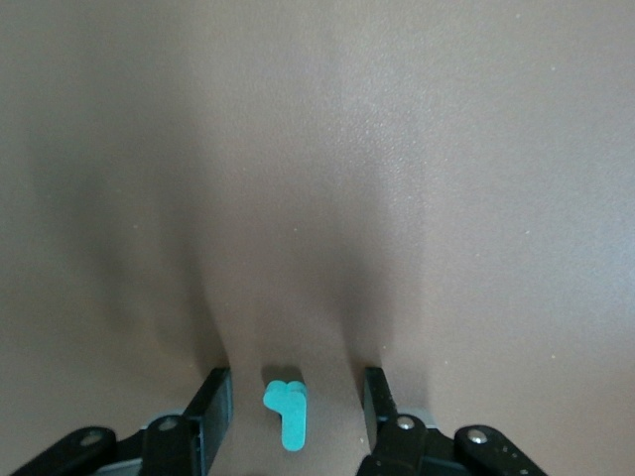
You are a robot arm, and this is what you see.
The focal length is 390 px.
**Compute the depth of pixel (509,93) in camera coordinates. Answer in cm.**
13.8

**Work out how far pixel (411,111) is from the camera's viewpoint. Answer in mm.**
140

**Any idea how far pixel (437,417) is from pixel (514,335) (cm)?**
4.6

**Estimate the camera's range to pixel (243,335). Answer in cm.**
15.4

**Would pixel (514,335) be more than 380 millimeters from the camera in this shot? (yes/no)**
no

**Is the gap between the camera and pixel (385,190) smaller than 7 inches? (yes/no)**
yes

